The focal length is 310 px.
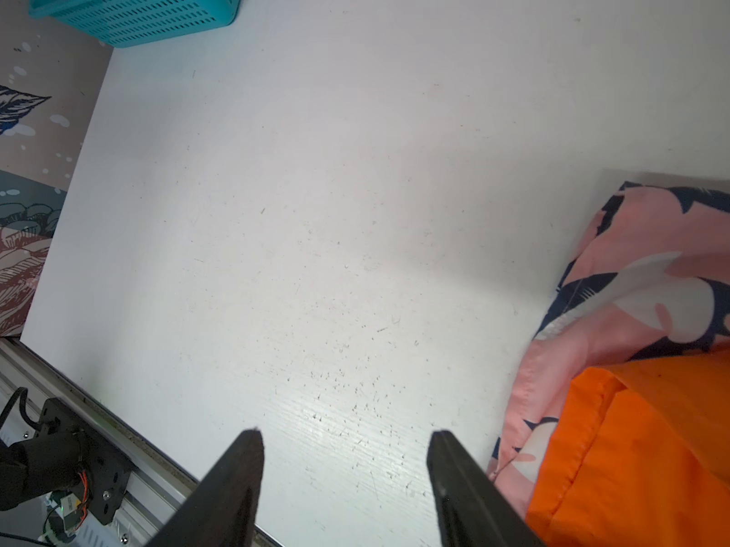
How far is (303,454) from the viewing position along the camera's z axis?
0.290 metres

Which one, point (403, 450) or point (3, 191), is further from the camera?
point (3, 191)

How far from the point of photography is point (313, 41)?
0.361 metres

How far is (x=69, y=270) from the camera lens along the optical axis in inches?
18.01

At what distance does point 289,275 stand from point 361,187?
11.4 centimetres

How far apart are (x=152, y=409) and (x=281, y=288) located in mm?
224

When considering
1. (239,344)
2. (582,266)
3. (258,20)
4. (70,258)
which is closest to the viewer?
(582,266)

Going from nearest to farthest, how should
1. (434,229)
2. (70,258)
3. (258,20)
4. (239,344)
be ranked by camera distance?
(434,229), (239,344), (258,20), (70,258)

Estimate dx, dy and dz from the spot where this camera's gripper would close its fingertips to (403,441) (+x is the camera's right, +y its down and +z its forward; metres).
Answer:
(0.038, 0.083, 0.169)

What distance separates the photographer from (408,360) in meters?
0.273

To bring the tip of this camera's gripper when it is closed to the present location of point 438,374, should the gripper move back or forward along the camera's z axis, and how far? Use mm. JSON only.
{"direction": "forward", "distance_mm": 168}

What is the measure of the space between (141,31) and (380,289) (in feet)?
1.754

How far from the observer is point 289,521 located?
28.4cm

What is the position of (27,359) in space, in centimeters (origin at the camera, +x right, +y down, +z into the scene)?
(-54.8, 13.0, 45.8)

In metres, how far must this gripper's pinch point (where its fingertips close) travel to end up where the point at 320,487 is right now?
0.230

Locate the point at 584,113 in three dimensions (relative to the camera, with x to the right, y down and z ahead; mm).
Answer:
(175, -120, 260)

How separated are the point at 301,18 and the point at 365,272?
31.6cm

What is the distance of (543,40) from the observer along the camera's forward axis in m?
0.278

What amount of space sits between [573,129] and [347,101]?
211 millimetres

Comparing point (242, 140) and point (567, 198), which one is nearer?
point (567, 198)

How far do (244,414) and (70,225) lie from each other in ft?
1.476

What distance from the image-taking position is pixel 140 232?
1.357 feet

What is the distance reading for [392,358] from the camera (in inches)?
10.92

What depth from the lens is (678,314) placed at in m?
0.202

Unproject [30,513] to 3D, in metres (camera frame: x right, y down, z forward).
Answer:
(-0.460, 0.307, 0.390)

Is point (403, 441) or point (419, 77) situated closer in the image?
point (403, 441)

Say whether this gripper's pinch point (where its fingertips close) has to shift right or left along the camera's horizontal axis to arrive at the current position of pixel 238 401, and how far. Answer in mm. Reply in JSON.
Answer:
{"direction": "left", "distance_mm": 130}
